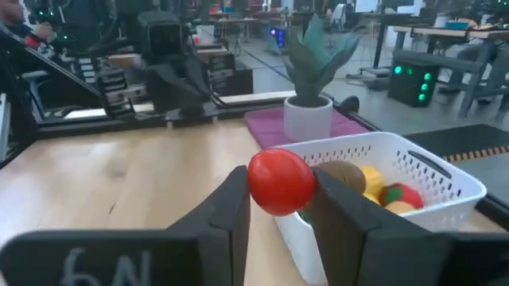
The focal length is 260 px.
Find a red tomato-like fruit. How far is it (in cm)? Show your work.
Pixel: (280, 173)
Endpoints: (263, 151), (296, 209)
Apparent span = sqrt((296 - 263)^2 + (209 - 151)^2) = 67 px
True span ≈ 2.6 cm
Depth = focal length * true span / apparent span = 260 * 2.6 / 67 = 10.1 cm
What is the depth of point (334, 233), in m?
0.08
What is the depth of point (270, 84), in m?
3.61
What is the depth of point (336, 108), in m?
0.65
